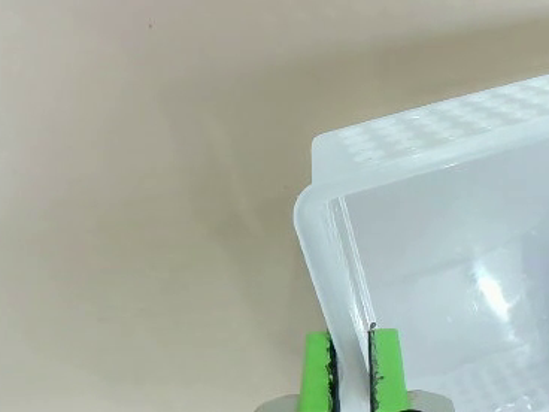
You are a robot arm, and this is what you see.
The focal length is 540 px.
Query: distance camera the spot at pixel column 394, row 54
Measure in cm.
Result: 21.2 centimetres
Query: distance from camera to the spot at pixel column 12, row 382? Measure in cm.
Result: 30.8 centimetres
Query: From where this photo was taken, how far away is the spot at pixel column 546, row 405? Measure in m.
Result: 0.258 metres
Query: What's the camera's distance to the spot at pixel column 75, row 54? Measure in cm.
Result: 22.4 centimetres
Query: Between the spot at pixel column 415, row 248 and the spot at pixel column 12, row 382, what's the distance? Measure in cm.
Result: 26.3 centimetres
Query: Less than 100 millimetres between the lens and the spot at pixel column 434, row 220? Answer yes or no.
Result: no
